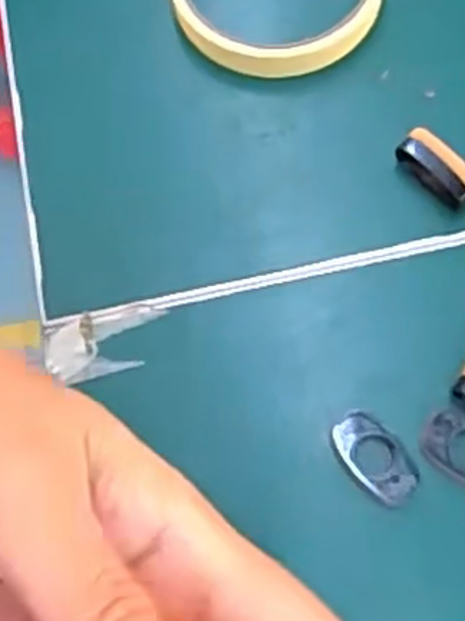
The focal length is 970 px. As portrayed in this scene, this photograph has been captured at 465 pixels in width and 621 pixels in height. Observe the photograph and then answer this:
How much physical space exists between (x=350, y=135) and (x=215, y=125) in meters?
0.052

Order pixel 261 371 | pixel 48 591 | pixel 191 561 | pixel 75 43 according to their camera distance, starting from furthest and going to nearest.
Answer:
pixel 75 43 → pixel 261 371 → pixel 191 561 → pixel 48 591

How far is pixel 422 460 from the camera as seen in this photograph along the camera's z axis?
333 mm

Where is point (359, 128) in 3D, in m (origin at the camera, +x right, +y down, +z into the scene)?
(0.049, -0.069, 0.364)

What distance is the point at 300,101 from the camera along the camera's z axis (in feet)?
1.218

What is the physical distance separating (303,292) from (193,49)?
0.351 ft

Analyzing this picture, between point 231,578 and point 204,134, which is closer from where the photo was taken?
point 231,578

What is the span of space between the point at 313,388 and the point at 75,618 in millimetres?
175

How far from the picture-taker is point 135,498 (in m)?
0.203

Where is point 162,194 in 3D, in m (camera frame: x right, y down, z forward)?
(-0.027, -0.045, 0.371)

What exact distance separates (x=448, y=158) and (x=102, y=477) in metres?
0.197

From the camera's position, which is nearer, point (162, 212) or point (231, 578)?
point (231, 578)

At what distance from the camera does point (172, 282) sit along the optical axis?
357 mm

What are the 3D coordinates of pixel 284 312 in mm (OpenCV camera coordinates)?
(19, 0, 351)

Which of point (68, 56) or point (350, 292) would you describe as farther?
point (68, 56)

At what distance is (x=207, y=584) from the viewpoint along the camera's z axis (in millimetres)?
201

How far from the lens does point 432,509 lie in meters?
0.332

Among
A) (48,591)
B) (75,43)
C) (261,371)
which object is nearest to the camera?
(48,591)

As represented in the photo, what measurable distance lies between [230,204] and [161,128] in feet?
0.142

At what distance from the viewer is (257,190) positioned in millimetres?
363

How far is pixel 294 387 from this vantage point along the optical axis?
342 millimetres

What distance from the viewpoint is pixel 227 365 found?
0.346 metres

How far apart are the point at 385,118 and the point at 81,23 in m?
0.132
